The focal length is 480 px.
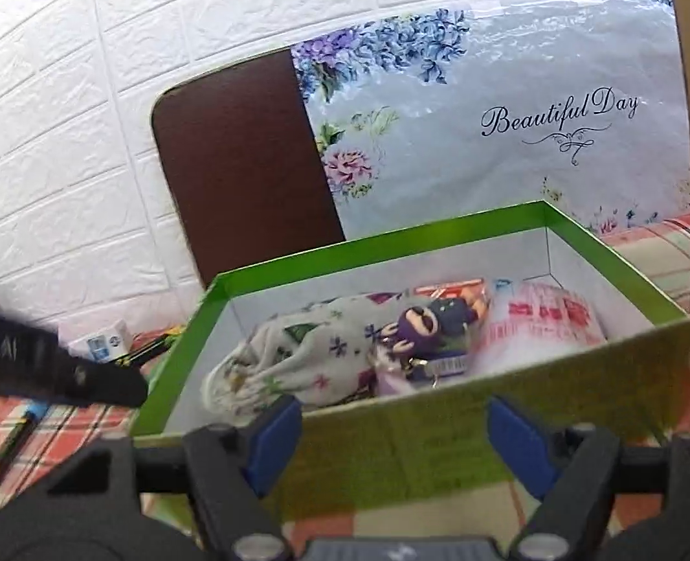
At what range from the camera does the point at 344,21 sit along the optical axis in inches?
16.68

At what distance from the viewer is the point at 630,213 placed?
0.44 meters

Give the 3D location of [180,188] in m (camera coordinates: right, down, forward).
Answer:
(-0.176, -0.097, 0.485)

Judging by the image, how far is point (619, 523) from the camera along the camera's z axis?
0.15 meters

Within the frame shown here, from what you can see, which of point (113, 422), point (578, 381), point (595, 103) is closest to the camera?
point (578, 381)

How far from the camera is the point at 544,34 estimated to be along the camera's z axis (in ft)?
1.27

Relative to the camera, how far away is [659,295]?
0.20 metres

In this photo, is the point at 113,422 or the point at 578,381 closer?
the point at 578,381

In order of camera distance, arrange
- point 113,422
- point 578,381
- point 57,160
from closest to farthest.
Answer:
point 578,381 → point 113,422 → point 57,160

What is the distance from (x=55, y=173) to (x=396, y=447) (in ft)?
1.72

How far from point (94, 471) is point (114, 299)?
0.54m

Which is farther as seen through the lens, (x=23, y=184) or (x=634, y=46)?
(x=23, y=184)

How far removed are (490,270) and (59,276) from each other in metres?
0.52

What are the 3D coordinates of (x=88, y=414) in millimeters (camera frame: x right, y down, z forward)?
(-237, 118, 384)

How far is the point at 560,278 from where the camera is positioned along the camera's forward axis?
35.4 cm

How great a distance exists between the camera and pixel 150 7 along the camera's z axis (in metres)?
0.43

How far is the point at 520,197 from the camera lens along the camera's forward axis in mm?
447

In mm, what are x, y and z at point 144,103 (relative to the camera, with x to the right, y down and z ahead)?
(-221, -190, 467)

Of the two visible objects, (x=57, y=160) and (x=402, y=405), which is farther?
(x=57, y=160)

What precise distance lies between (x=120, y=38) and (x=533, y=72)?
433mm

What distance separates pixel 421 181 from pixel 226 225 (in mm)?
203

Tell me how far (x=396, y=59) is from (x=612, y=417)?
0.35 m

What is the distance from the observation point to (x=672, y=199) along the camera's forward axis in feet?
1.40
